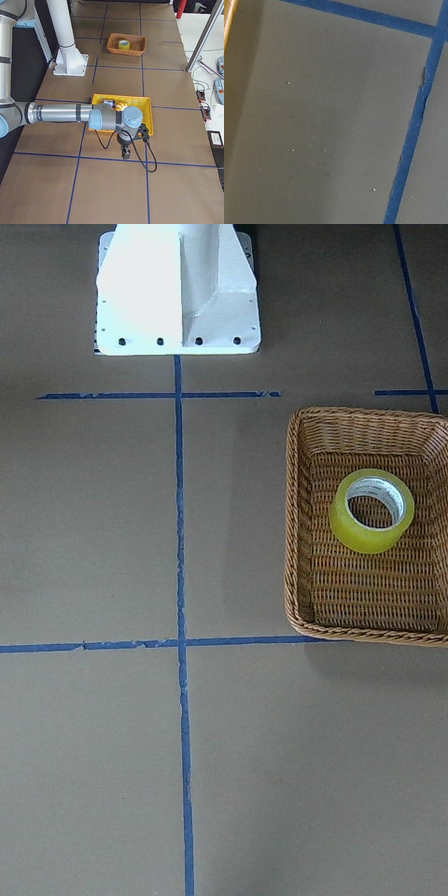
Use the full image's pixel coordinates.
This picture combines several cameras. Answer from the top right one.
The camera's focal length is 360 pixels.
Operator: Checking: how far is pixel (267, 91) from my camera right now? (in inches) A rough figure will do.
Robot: 12 in
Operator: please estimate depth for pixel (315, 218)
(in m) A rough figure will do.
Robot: 0.31 m
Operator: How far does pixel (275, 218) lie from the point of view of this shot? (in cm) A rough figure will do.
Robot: 31 cm
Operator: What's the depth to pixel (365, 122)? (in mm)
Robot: 303 mm
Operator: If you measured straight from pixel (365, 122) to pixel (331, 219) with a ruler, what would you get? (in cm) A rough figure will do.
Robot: 9 cm
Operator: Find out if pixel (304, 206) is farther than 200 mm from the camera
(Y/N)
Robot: Y
